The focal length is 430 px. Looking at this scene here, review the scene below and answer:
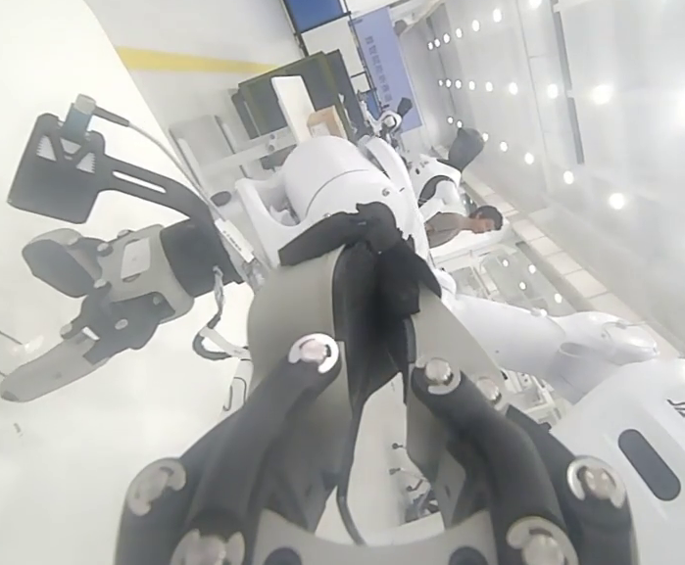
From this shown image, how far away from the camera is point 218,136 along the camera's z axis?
2766 mm

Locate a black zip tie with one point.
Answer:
(373,324)

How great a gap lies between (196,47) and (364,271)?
10.861 feet

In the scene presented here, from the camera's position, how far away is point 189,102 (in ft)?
8.298

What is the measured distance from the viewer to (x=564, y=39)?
5249 mm

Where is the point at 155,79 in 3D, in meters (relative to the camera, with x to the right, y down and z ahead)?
(-0.922, -1.033, 2.263)

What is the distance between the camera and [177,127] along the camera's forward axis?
231.5cm

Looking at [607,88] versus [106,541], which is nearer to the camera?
[106,541]

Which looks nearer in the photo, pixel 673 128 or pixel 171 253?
pixel 171 253

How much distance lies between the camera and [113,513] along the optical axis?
0.446m

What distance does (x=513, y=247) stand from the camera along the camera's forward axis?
6.356 m

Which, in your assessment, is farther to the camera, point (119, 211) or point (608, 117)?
point (608, 117)

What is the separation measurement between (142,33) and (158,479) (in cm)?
274.1

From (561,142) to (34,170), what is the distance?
6.953 meters

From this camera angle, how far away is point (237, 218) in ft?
1.021

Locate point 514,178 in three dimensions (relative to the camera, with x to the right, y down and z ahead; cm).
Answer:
(282.7, -169.6, 669.3)

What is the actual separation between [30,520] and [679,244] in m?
6.024

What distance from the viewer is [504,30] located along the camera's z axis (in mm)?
5994
